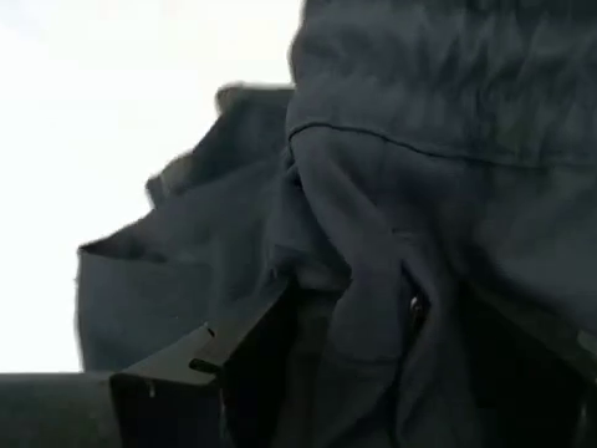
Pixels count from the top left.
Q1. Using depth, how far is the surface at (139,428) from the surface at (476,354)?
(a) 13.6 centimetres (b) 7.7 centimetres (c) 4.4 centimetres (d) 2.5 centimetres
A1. b

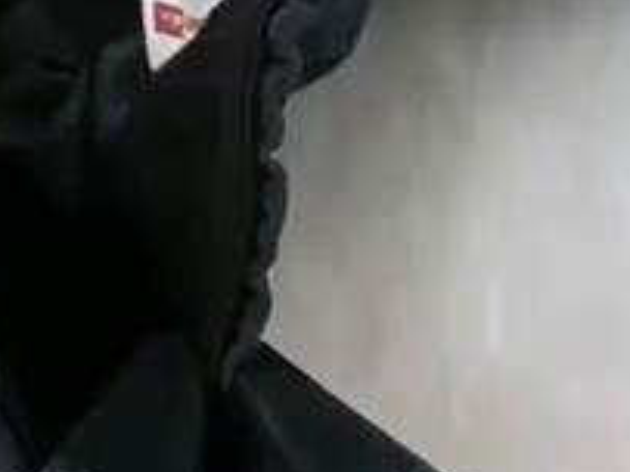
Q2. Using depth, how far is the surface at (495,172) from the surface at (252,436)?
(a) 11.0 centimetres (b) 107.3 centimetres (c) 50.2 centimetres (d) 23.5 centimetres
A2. a

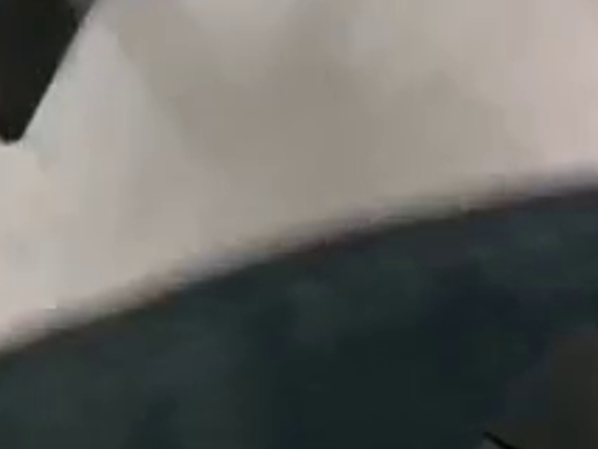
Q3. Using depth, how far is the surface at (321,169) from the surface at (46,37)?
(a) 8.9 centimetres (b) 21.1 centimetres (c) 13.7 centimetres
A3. a

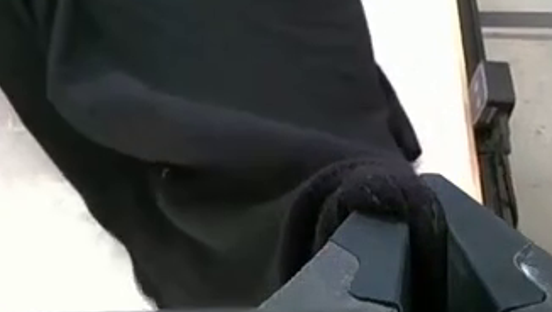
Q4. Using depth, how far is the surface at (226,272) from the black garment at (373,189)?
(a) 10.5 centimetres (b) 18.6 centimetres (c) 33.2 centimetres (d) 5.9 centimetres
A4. c

